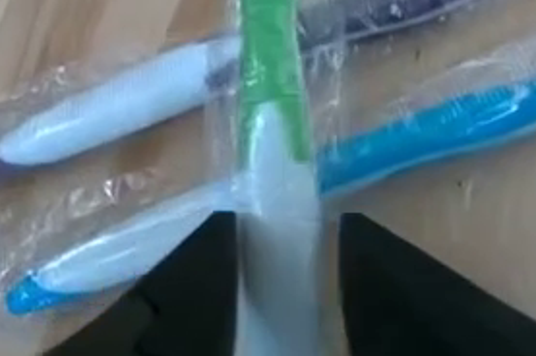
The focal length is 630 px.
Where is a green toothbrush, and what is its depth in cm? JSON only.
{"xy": [281, 206], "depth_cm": 10.4}
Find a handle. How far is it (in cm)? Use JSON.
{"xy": [488, 117], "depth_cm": 10.9}
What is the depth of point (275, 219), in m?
0.103
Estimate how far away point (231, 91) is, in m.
0.125
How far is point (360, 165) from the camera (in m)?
0.114
